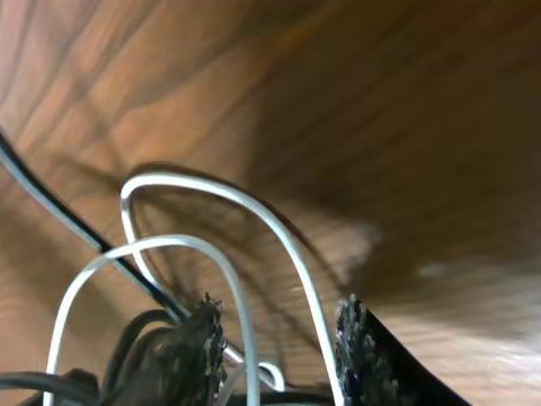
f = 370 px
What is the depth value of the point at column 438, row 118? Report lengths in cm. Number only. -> 6.4
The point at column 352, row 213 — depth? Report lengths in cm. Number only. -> 8.4
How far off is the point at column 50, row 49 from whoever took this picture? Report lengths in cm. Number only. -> 11.3
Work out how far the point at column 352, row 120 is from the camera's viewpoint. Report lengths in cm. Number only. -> 7.2
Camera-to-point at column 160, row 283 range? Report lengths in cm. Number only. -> 15.2
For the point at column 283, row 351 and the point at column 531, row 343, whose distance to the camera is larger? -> point at column 283, row 351
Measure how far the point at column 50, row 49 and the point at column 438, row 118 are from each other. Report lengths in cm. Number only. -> 11.5
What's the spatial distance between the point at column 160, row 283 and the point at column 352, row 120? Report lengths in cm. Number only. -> 11.3
